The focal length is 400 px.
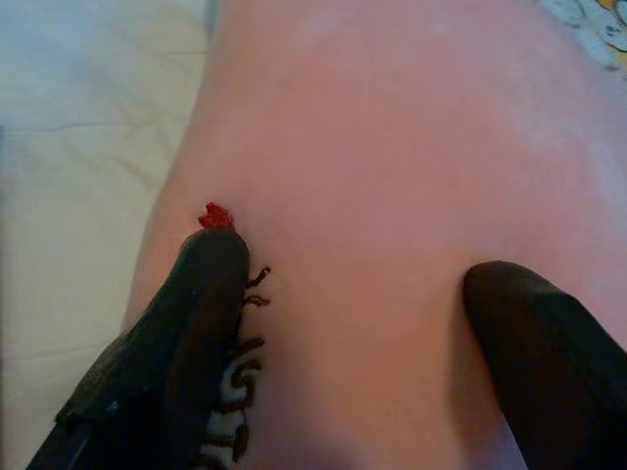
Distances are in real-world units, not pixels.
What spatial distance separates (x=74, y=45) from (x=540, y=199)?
279 mm

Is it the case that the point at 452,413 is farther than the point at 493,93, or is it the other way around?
the point at 493,93

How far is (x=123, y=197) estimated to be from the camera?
22.1 centimetres

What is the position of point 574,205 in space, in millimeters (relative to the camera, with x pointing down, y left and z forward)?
(-10, -80, 124)

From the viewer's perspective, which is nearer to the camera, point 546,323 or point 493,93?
point 546,323

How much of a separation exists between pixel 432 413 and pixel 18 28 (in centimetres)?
30.5

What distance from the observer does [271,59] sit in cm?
13.4

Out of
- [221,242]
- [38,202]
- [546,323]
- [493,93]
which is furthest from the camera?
[38,202]

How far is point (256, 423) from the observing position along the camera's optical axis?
3.29 inches

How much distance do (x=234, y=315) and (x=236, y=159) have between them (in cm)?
4.9

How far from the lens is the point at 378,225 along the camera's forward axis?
10.7 cm

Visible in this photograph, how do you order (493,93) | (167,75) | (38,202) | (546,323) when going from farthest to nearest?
(167,75), (38,202), (493,93), (546,323)

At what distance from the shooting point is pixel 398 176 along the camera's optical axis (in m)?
0.115

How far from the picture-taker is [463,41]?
0.479 feet

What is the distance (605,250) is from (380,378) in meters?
0.084

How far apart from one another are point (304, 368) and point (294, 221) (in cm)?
3.8

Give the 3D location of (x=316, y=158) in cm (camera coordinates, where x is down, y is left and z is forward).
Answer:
(-2.2, 0.0, 11.5)

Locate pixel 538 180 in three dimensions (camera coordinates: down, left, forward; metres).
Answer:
(-0.017, -0.069, 0.125)

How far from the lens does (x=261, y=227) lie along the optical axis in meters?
0.107

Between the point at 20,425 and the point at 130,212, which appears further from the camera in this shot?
the point at 130,212

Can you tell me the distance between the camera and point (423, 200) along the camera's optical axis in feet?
0.370

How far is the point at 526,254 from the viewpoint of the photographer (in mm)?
113

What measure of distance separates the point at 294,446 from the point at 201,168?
79mm
